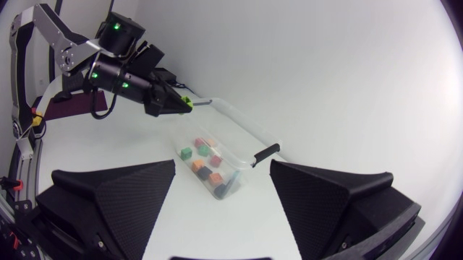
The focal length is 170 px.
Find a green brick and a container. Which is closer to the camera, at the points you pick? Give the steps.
Green brick: at (187, 152), depth ≈ 46.9 cm
Container: at (218, 128), depth ≈ 57.7 cm
Compare the depths: 46.9 < 57.7
Closer: green brick
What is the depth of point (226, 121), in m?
0.55
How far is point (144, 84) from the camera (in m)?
0.24
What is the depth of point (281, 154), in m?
0.70
